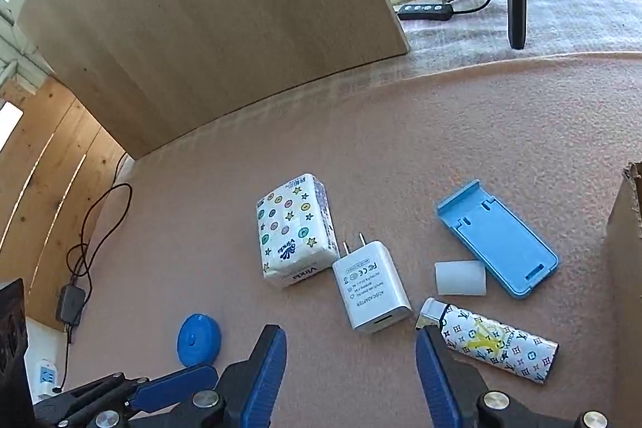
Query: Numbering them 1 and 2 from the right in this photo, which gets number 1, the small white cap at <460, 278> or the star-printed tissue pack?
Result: The small white cap
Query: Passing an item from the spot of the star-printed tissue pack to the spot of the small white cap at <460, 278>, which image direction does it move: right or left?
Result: Right
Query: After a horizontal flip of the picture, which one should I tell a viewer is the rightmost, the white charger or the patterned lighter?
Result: The white charger
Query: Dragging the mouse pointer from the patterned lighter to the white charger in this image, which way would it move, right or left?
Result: Left
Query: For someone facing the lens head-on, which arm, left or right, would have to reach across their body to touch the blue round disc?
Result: Left
